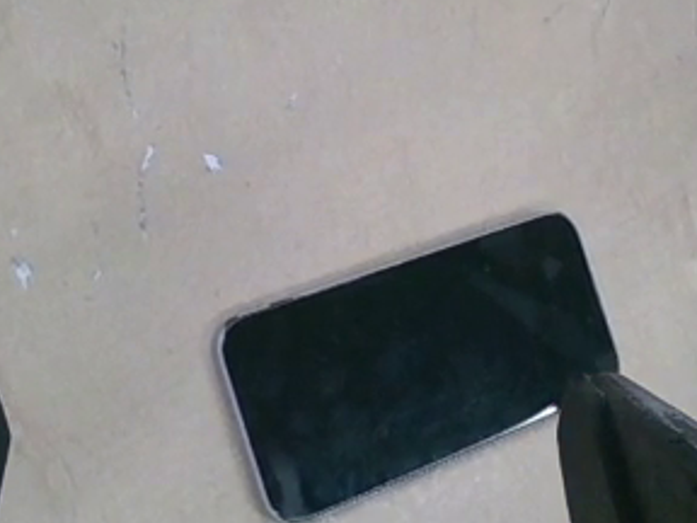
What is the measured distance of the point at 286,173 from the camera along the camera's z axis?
1.158 ft

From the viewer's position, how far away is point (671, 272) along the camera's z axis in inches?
16.52

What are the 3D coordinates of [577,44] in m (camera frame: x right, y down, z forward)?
(0.091, -0.087, 0.413)

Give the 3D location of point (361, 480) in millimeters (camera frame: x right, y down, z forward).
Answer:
(4, 72, 347)

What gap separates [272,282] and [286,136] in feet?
0.164

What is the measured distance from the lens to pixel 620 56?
42.1 cm

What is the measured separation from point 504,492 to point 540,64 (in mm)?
163

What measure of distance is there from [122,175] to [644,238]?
210 millimetres

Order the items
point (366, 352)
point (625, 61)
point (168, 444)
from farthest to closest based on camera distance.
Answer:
point (625, 61) > point (366, 352) > point (168, 444)

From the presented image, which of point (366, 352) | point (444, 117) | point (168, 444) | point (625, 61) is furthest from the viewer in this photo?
point (625, 61)

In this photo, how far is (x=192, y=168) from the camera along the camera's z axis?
33.9 centimetres

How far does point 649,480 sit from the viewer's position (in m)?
0.121

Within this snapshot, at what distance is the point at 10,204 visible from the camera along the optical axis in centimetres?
31.4

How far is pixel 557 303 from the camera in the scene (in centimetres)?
38.5

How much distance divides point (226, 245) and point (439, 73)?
0.106 m

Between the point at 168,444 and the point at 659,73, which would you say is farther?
the point at 659,73

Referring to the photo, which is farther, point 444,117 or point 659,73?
point 659,73

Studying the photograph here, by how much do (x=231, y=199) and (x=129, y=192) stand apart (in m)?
0.034

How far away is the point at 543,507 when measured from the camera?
381 mm

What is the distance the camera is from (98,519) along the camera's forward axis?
1.032ft

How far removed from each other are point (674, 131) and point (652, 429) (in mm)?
332

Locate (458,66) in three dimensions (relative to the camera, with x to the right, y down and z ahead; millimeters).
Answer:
(41, -73, 387)

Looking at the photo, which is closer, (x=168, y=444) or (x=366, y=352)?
(x=168, y=444)
